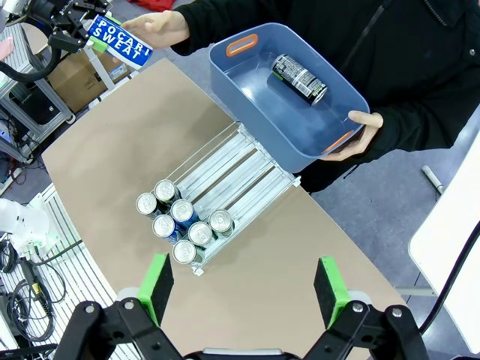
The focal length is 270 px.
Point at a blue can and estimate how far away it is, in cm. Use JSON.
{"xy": [182, 210], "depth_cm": 59.0}
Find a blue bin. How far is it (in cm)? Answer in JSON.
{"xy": [297, 131], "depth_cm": 53.3}
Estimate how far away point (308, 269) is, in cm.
68.2
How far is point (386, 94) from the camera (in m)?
0.53
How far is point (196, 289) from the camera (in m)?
0.67
